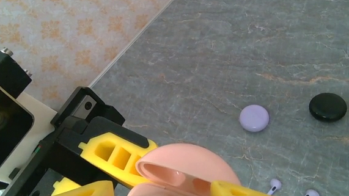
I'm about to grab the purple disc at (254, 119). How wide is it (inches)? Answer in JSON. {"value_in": 1.9}
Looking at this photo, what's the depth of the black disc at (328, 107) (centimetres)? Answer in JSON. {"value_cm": 36.9}
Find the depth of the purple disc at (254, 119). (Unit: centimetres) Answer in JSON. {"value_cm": 41.2}
